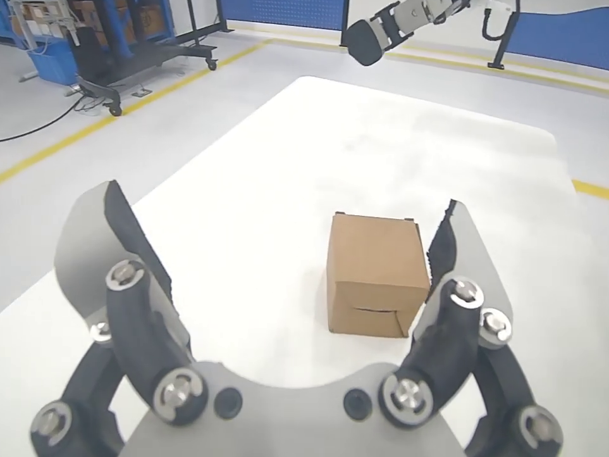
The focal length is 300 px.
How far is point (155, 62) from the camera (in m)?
2.417
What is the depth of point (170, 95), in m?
2.217
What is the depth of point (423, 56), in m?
2.908
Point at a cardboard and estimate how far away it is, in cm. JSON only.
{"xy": [377, 278], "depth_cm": 24.5}
